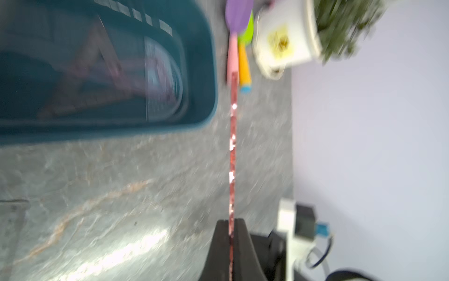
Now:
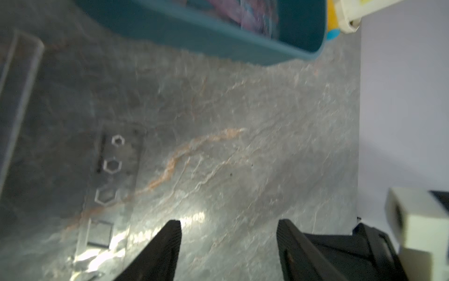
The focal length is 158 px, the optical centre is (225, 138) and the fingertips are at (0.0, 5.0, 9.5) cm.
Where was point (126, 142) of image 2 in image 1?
[3, 219]
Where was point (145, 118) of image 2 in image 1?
[28, 193]
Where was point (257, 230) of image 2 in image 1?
[168, 267]
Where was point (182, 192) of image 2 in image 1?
[74, 251]
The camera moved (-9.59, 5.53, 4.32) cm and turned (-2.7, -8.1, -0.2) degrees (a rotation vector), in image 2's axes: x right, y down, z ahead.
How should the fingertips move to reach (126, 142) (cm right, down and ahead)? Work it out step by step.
Same point in image 1: (3, 219)
Lens distortion: small
Corrected for the turn = (3, 219) rotated by (2.7, 8.1, 0.2) degrees = (62, 197)
Disparity in x = 62 - 126 = -64 px
Pixels from centre = 62 - 225 = -163 px
Depth = (focal length × move right - pixels from centre × move ahead) / disparity = (158 × (-9.59) - (-163) × 4.32) / (-64) = (-1515.22 - (-704.16)) / (-64) = -811.06 / (-64) = 12.7 cm
Right of the camera = (x - centre x) × depth / focal length = (126 - 225) × 12.7 / 158 = -8.0 cm
Down from the camera = (y - centre y) × depth / focal length = (142 - 138) × 12.7 / 158 = 0.3 cm
Offset = (right, down, depth) - fingertips = (-8.0, 0.3, 12.7) - (0.0, 5.0, 9.5) = (-8.0, -4.7, 3.2) cm
Would closing now pinch that exact spot? no
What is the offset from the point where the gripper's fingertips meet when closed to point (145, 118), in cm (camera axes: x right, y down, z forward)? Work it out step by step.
Same point in image 1: (28, 193)
Lens distortion: small
Corrected for the turn = (28, 193) rotated by (2.7, 8.1, 0.2) degrees = (79, 177)
Disparity in x = 79 - 145 = -66 px
Pixels from centre = 79 - 225 = -146 px
Depth = (focal length × move right - pixels from centre × move ahead) / disparity = (158 × (-9.59) - (-146) × 4.32) / (-66) = (-1515.22 - (-630.72)) / (-66) = -884.5 / (-66) = 13.4 cm
Right of the camera = (x - centre x) × depth / focal length = (145 - 225) × 13.4 / 158 = -6.8 cm
Down from the camera = (y - centre y) × depth / focal length = (118 - 138) × 13.4 / 158 = -1.7 cm
Offset = (right, down, depth) - fingertips = (-6.8, -1.7, 13.4) - (0.0, 5.0, 9.5) = (-6.8, -6.7, 3.9) cm
Would closing now pinch that exact spot? no
